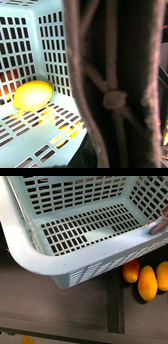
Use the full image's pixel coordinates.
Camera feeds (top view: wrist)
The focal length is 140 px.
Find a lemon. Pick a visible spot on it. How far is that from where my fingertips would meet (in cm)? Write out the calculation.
Where the fingertips would meet: pixel (103, 115), depth ~ 10.2 cm
Lemon: pixel (32, 95), depth ~ 29.2 cm
Forward = object depth - fingertip depth = 29.2 - 10.2 = 19.0 cm
Right of the fingertips ~ -13.2 cm
Down from the fingertips ~ -0.1 cm
Distance = sqrt(forward**2 + right**2 + down**2) = sqrt(19.0**2 + (-13.2)**2 + (-0.1)**2) = 23.1 cm
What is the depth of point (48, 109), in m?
0.311
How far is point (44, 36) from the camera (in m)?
0.290
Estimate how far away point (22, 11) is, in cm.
27.3
